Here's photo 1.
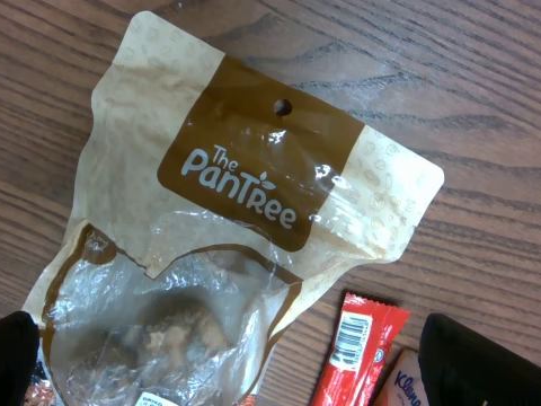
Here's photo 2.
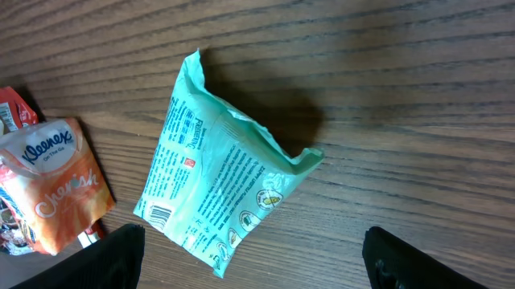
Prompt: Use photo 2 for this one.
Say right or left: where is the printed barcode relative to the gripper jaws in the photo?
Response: left

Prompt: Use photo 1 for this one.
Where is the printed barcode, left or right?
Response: right

